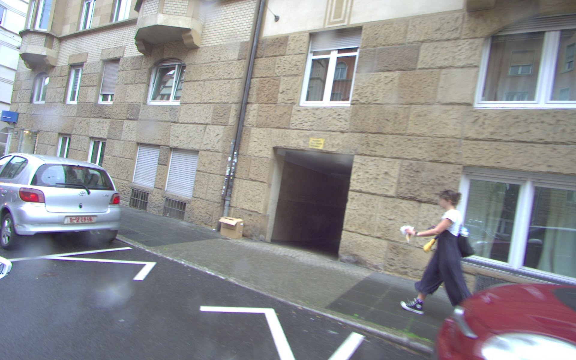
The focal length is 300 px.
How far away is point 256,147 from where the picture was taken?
7.85m

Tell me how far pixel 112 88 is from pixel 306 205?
9.16 m

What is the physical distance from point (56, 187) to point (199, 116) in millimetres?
4968

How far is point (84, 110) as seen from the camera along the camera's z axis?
42.0ft

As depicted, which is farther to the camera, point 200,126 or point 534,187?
point 200,126

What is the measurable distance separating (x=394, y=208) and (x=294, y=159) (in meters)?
4.48

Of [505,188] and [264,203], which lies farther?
[264,203]

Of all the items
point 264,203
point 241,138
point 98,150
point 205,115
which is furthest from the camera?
point 98,150

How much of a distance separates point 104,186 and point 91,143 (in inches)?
343

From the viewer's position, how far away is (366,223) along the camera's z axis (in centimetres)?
625

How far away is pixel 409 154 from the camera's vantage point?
19.4 ft

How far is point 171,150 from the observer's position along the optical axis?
9.75 m

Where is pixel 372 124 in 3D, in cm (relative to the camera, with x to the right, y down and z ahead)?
(178, -130, 633)

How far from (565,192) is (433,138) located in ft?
7.67

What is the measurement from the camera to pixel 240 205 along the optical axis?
796 centimetres

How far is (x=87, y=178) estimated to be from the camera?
5.45 meters

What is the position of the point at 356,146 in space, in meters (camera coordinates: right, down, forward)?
(1.47, -0.88, 6.45)

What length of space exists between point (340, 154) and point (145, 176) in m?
7.26

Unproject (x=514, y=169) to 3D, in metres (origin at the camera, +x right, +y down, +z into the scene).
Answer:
(3.84, -0.31, 5.04)

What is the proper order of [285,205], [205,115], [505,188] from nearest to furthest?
1. [505,188]
2. [205,115]
3. [285,205]

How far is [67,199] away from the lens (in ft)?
16.0

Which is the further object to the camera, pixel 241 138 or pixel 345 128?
pixel 241 138

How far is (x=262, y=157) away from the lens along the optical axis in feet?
25.4
